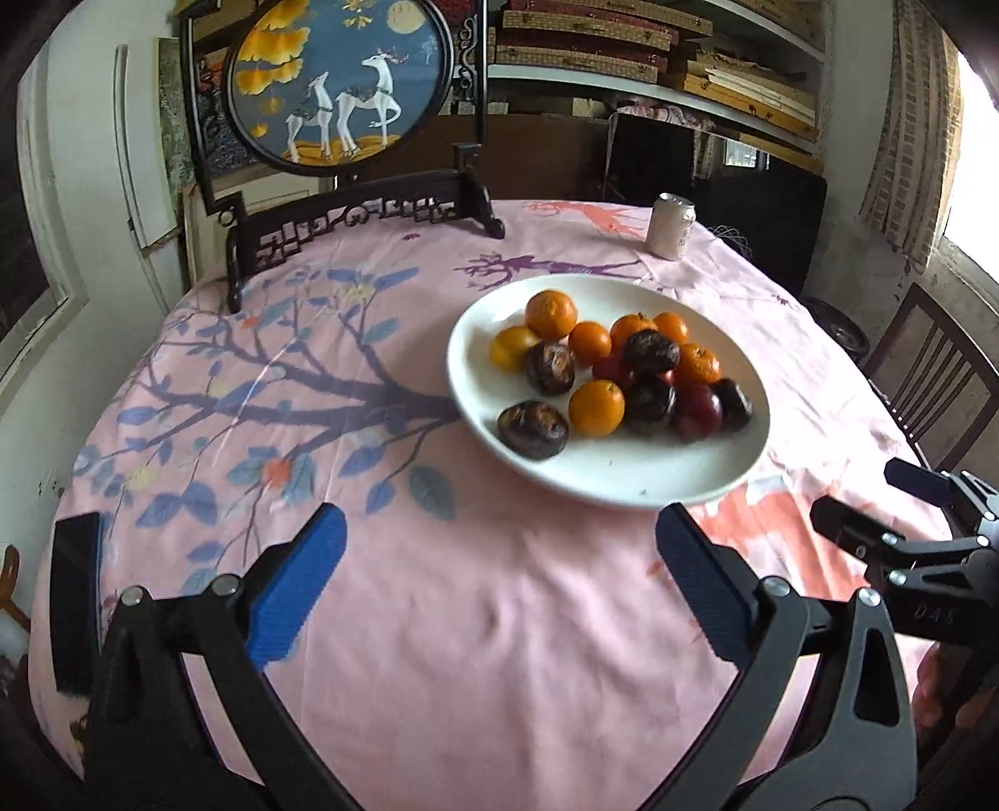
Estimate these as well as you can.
Of the drink can at (674, 215) and the white plate at (622, 468), which sits deeper in the scene? Answer in a sentence. Answer: When the drink can at (674, 215) and the white plate at (622, 468) are compared by camera distance, the farther is the drink can.
Estimate the camera's range to the orange at (598, 403). Use centimeters. Answer in a sentence. Answer: Along the camera's viewing axis, the orange at (598, 403) is 23.7 cm out.
The orange at (598, 403) — how wide is it in reality in centimeters? Tell me briefly. Answer: For the orange at (598, 403), the width is 3.7 cm.
